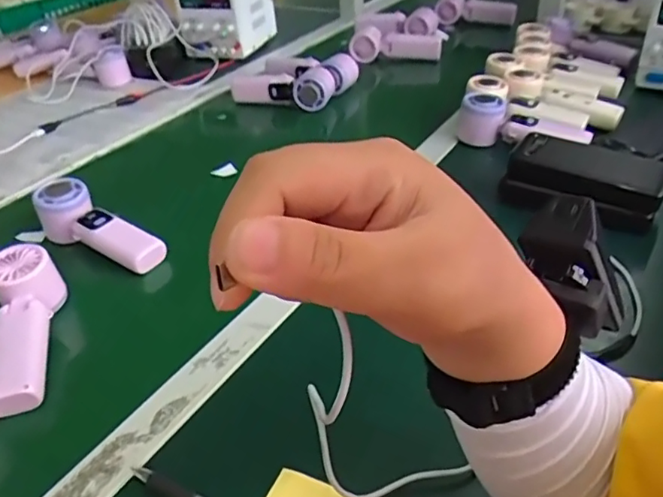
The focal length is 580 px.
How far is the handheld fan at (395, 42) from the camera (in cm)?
115.4
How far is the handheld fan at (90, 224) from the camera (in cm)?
63.1
